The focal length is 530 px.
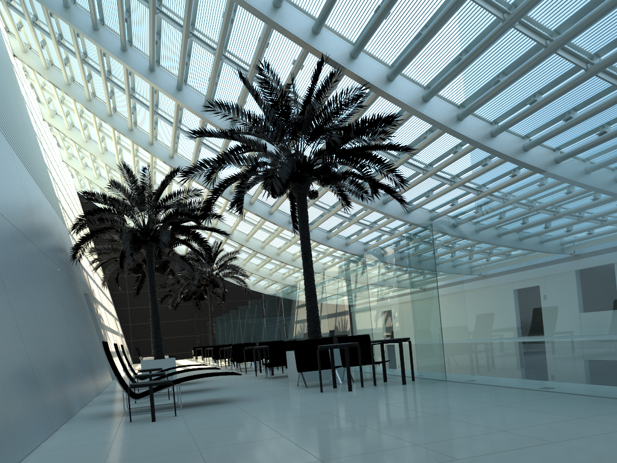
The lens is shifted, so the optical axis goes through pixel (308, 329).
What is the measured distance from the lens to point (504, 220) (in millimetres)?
7043

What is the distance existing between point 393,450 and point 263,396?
4.90 metres

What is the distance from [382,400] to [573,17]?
7591 millimetres

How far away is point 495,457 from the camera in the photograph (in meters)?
3.66

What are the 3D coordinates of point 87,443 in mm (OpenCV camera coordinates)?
(-2416, 1248, 5748)

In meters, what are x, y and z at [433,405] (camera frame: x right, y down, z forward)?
(1.49, 0.91, 6.25)

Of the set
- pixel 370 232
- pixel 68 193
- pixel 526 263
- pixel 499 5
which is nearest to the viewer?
pixel 526 263

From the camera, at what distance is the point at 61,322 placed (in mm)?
10501

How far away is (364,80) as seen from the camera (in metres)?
11.7

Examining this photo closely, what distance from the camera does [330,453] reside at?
4.22 meters

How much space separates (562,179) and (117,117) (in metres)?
20.3

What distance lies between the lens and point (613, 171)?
538 cm

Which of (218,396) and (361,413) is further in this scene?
(218,396)

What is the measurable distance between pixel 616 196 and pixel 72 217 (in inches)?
942

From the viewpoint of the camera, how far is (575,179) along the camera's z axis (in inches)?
230

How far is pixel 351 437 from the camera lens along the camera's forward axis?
15.7 ft

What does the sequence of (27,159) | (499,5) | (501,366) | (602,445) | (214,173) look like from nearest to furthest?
(602,445), (501,366), (499,5), (214,173), (27,159)

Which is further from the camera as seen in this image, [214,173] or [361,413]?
[214,173]

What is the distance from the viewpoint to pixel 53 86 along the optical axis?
22423 mm

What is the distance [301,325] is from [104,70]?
11252 mm

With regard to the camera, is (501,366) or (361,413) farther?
(501,366)

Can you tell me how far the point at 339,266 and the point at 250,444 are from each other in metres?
8.71

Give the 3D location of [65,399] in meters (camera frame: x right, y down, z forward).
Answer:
(-3.84, 1.11, 8.32)
